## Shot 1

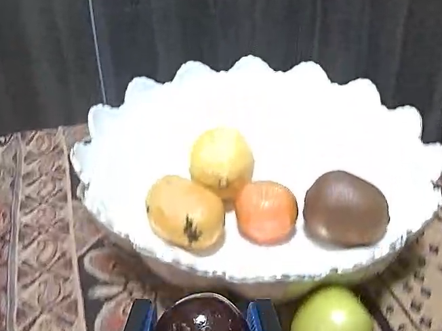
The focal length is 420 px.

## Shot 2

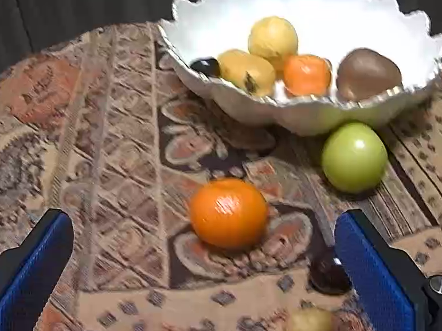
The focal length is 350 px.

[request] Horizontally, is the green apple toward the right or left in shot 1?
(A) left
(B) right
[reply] B
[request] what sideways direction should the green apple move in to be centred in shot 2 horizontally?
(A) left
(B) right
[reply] A
